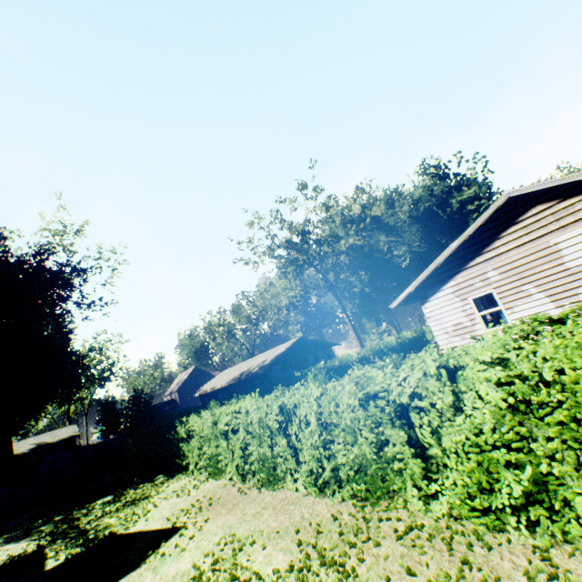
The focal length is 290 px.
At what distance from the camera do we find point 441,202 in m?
68.1

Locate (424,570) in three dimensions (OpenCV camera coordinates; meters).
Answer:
(1.68, 3.52, 3.66)

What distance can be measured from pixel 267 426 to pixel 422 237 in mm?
63523

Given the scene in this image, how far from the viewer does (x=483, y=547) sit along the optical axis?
12.1 ft

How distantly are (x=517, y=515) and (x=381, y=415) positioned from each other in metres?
2.09

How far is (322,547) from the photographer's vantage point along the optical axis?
15.3 feet

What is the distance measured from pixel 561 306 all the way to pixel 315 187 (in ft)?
86.9

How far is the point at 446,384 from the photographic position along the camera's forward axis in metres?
4.56

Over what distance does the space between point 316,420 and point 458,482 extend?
3.22 m

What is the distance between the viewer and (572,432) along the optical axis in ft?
11.1

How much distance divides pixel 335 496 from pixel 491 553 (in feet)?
10.1

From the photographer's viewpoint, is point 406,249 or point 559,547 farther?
point 406,249

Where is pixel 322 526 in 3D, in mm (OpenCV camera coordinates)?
(577, 4337, 5348)

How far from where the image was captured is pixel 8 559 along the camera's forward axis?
9.05m

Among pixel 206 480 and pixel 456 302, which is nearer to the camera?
pixel 206 480

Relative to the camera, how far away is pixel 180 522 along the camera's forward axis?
7758 mm

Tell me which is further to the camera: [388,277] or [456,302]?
[388,277]

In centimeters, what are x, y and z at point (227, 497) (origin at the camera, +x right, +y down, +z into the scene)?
(-183, 598, 841)

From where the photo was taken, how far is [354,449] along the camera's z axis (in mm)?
5965

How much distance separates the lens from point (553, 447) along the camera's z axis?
3.47 m

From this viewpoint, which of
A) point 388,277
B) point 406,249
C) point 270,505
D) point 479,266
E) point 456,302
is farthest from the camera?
point 388,277

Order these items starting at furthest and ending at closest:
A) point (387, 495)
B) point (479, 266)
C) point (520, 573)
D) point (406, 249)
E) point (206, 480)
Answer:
point (406, 249) → point (479, 266) → point (206, 480) → point (387, 495) → point (520, 573)

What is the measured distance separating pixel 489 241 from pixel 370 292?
191ft
